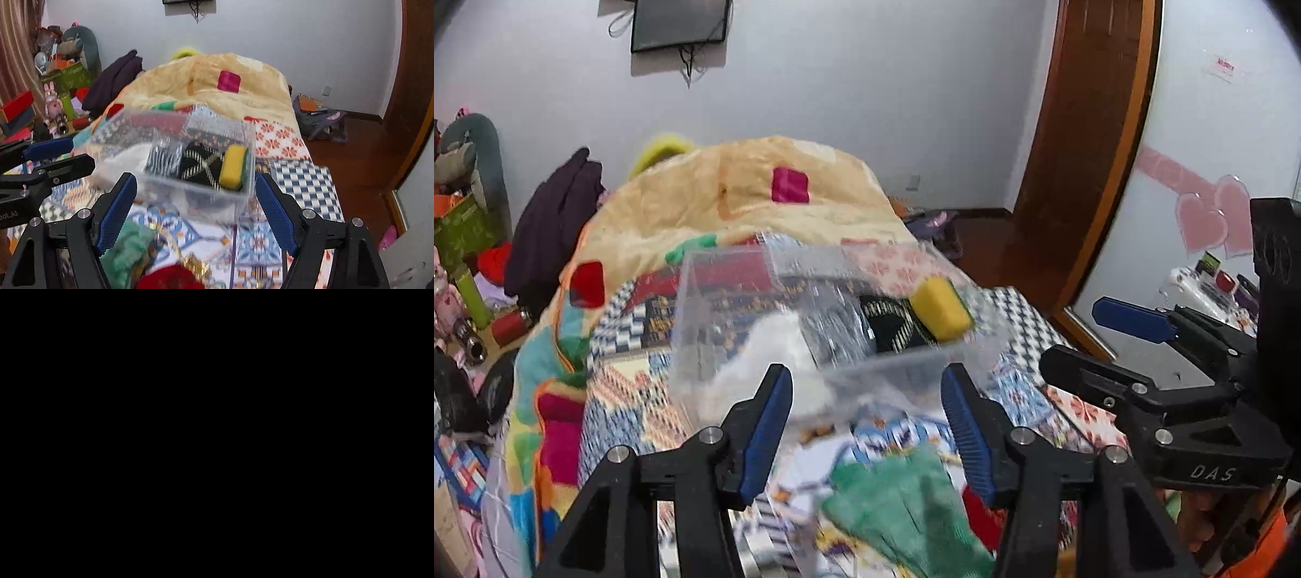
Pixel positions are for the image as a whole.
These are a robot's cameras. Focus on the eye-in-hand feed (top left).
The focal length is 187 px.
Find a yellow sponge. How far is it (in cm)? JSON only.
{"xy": [233, 163], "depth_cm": 25.3}
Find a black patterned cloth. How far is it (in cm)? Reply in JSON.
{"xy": [200, 167], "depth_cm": 26.2}
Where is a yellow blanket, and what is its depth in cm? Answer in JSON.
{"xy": [215, 86], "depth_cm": 70.4}
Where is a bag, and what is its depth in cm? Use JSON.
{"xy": [318, 116], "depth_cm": 115.4}
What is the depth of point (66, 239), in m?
0.056
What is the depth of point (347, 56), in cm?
115.0
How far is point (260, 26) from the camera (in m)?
1.240
